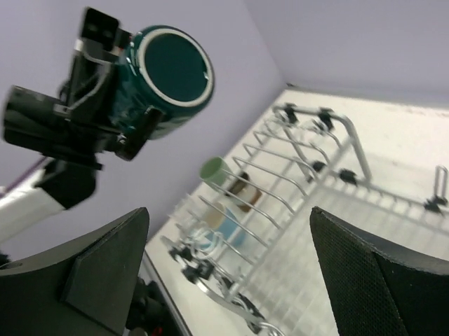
### How far ahead along the tool axis is the dark teal cup from the TCP?
5.1 in

### Verify: TCP axis passes within 1 in of the dark teal cup.
nope

